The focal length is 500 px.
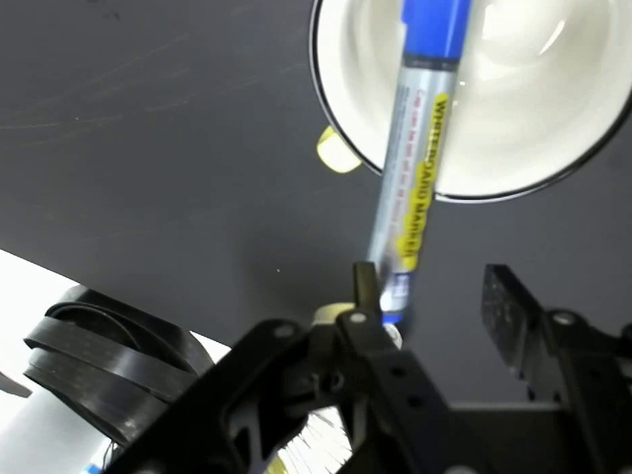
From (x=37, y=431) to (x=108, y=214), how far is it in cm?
35.1

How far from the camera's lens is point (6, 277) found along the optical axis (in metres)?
0.526

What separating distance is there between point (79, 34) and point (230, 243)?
0.519 feet

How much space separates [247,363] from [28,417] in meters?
0.618

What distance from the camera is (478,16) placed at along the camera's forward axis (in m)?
0.202

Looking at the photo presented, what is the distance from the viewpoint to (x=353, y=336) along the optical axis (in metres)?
0.117

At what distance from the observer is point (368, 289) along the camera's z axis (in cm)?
14.5

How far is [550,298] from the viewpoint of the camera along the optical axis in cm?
29.4

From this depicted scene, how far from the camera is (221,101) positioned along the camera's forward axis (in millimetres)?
287

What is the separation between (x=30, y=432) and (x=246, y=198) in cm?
45.6

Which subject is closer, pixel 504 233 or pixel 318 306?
pixel 504 233

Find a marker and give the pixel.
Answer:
(412, 168)

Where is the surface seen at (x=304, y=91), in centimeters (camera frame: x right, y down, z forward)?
(-0.6, -7.7, 26.4)

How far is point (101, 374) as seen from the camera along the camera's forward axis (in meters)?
0.476

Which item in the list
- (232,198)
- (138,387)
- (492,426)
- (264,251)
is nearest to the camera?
(492,426)

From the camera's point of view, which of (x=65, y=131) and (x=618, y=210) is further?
(x=65, y=131)

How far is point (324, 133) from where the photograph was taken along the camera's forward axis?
276mm

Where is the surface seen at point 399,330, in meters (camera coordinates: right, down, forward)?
(0.062, 0.069, 0.360)
